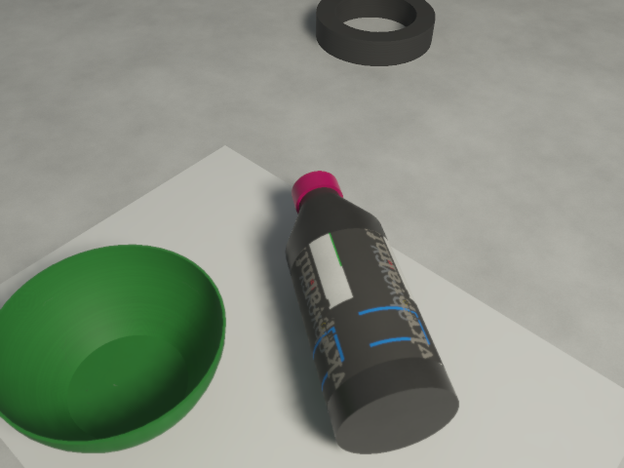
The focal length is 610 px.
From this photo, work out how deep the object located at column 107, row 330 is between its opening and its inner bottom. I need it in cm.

Approx. 4.7 cm

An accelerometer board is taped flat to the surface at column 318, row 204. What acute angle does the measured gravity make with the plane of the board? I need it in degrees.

Approx. 59°

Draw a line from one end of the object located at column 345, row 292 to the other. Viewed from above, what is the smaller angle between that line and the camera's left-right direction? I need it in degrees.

Approx. 77°

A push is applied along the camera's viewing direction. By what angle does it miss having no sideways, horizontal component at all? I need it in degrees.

Approx. 44°

